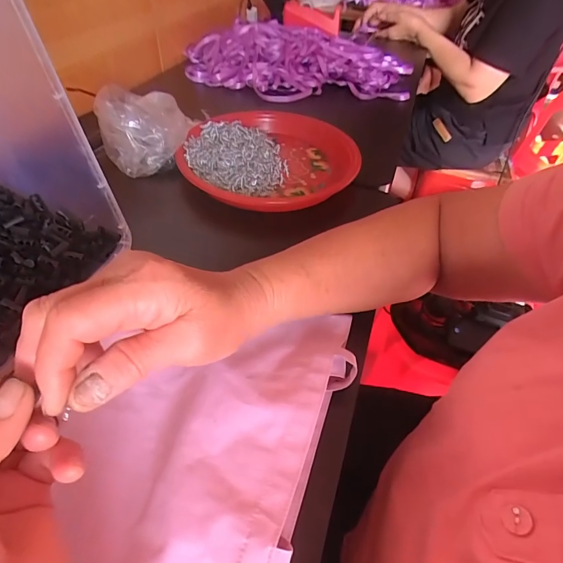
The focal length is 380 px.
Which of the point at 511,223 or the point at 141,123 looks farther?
the point at 141,123

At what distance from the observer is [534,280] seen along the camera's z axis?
25.9cm

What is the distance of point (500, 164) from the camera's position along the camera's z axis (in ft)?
3.944

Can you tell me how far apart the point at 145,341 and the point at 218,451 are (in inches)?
3.75

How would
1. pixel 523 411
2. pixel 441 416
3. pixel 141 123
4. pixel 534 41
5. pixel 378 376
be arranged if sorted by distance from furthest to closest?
pixel 534 41
pixel 378 376
pixel 141 123
pixel 441 416
pixel 523 411

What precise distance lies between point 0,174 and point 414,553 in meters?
0.455

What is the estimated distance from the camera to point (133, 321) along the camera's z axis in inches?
7.26

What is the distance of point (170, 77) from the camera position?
74.7 cm

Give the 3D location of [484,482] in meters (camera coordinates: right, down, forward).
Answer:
(0.106, 0.105, 0.201)

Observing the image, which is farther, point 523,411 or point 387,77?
point 387,77

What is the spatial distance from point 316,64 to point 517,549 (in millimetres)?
774

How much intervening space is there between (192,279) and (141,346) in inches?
1.66

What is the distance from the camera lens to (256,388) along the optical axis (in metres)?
0.270

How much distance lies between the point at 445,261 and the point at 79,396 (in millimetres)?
291

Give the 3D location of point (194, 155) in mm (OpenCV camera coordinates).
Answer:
(-112, -162, 491)

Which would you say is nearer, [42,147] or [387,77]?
[42,147]

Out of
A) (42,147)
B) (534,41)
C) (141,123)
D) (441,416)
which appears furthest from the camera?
(534,41)

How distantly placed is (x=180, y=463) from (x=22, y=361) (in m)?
0.111

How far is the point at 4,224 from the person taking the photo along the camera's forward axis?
35.5 centimetres

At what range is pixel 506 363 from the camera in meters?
0.243

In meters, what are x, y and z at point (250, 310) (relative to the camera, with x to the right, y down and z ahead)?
(-0.019, 0.017, 0.234)

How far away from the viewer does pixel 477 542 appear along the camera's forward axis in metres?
0.191

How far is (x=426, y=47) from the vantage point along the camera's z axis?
104.3cm
